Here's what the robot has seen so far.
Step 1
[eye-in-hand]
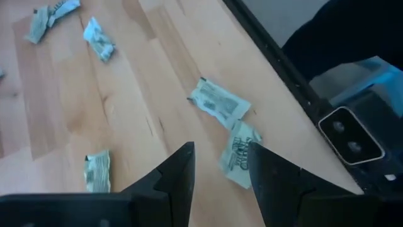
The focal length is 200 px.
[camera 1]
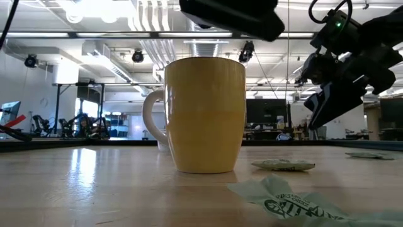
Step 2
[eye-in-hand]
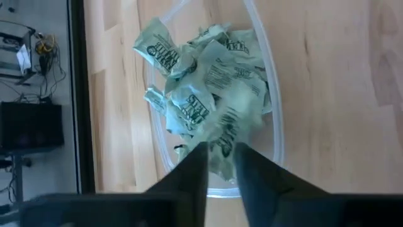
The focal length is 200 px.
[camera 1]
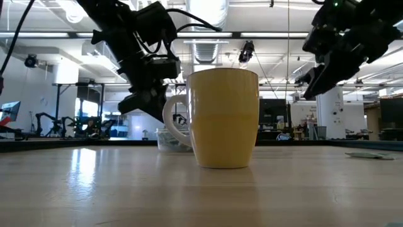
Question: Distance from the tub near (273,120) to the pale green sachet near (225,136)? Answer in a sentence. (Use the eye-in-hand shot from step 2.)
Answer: distance from the pale green sachet near (225,136) to the tub near (273,120) is roughly 0.048 m

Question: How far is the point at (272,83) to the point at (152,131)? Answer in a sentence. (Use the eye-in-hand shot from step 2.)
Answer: Between the point at (272,83) and the point at (152,131), the distance is 0.147 m.

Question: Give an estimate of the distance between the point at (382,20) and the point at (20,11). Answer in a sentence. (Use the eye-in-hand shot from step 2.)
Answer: Measured point to point, the point at (382,20) and the point at (20,11) are 4.221 m apart.

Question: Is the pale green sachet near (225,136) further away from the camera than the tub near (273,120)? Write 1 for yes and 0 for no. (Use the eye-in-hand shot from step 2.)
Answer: 0

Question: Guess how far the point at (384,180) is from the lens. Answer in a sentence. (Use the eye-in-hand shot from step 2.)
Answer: The camera sees the point at (384,180) at a depth of 0.123 m.

